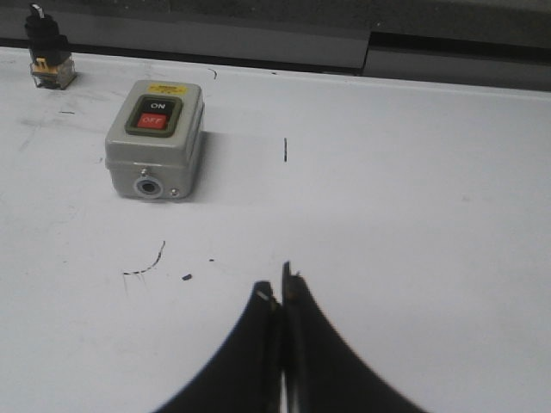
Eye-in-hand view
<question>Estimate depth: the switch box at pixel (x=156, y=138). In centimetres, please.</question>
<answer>roughly 29.5 centimetres</answer>
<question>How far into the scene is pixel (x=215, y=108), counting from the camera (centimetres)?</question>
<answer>roughly 43.2 centimetres</answer>
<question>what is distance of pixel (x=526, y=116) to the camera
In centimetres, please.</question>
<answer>roughly 47.2 centimetres</answer>
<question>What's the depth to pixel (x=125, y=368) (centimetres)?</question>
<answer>roughly 22.3 centimetres</answer>
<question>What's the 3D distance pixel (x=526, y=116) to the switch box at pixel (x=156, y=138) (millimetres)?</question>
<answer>roughly 404 millimetres</answer>
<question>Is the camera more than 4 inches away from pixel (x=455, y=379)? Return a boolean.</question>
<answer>true</answer>
